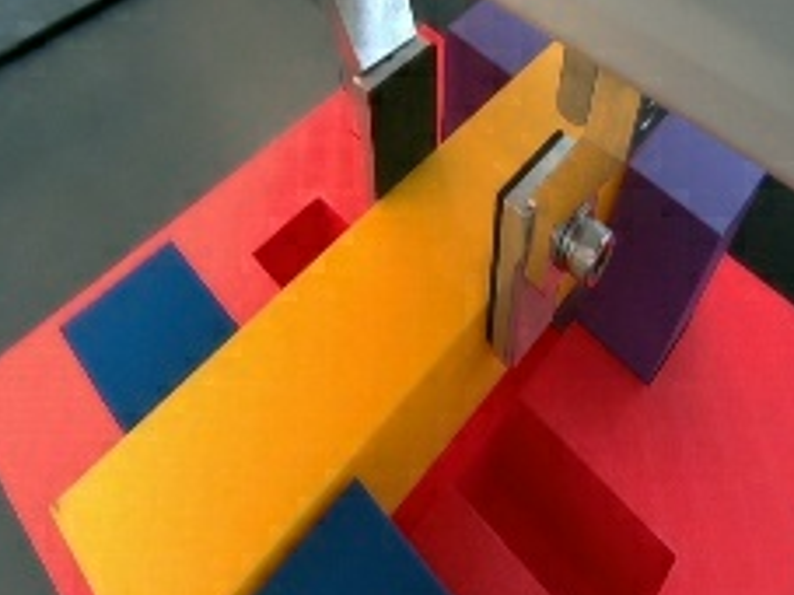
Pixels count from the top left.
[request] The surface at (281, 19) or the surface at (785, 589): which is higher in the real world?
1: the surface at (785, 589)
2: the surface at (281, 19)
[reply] 1
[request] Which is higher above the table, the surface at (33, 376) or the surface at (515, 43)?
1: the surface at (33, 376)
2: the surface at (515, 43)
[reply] 2
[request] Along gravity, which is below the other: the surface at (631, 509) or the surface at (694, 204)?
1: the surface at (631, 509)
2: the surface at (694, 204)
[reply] 1
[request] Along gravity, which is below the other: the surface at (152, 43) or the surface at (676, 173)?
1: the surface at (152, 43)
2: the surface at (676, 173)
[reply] 1
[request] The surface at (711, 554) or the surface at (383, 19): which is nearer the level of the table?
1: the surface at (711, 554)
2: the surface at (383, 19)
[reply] 1
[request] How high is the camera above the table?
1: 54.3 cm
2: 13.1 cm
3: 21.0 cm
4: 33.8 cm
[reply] 3
